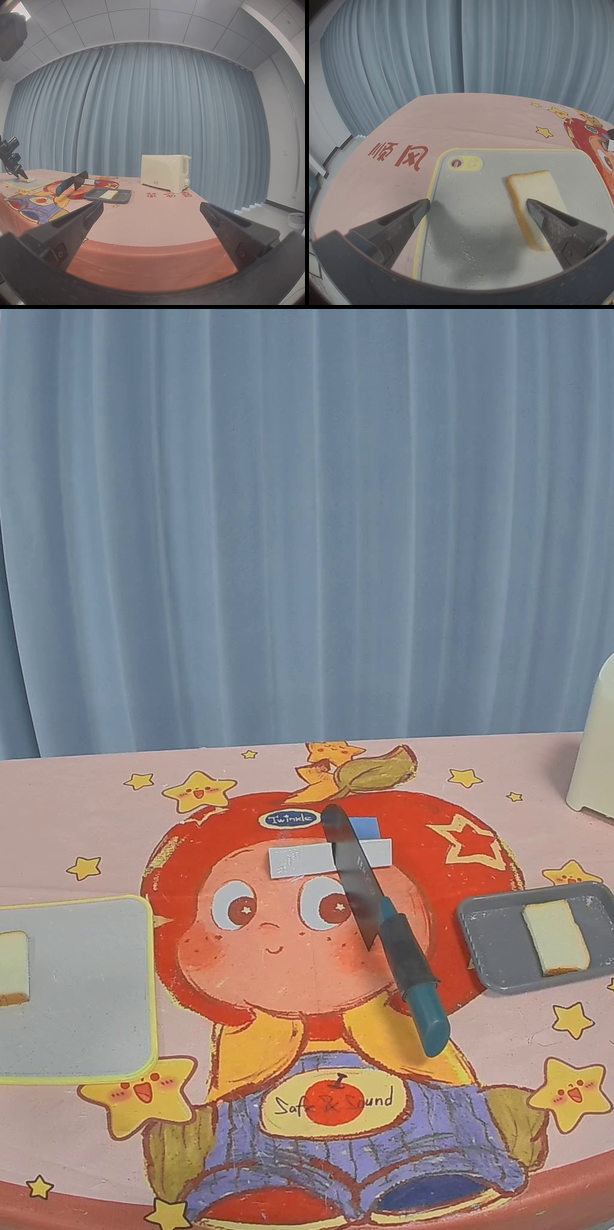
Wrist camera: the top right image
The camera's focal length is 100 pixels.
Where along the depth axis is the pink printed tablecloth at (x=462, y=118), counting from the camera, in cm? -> The depth is 22.4 cm.
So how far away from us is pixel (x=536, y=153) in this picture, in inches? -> Somewhere near 5.0 in.
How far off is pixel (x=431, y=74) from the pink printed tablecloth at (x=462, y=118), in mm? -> Just about 823 mm.
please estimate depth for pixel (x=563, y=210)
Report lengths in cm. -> Looks like 6.4 cm.
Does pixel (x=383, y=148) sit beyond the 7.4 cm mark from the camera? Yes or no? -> Yes.
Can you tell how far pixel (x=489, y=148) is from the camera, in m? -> About 0.147 m.
